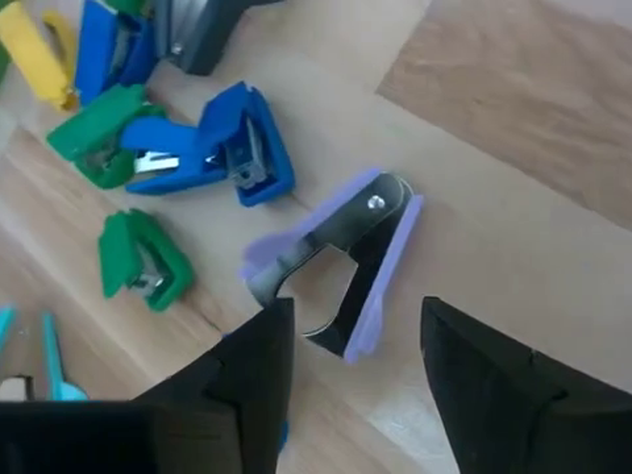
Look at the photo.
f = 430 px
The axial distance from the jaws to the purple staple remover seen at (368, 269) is 2.0 centimetres.
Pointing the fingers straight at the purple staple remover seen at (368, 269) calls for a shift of 0.4 centimetres to the right and 0.4 centimetres up.
